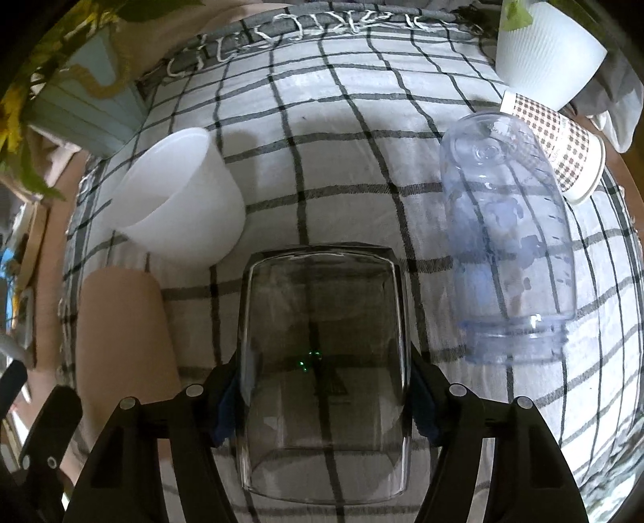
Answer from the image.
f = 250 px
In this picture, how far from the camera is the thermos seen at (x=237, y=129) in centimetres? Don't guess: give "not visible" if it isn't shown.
not visible
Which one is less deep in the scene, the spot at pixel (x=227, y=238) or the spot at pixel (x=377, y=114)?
The spot at pixel (x=227, y=238).
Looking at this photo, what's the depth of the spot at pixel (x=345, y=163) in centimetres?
16.2 cm.
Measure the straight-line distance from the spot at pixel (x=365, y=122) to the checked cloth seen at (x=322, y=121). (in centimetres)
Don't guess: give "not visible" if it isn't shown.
3.4 cm.
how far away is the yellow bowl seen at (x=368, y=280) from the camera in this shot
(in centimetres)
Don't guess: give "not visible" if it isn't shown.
not visible
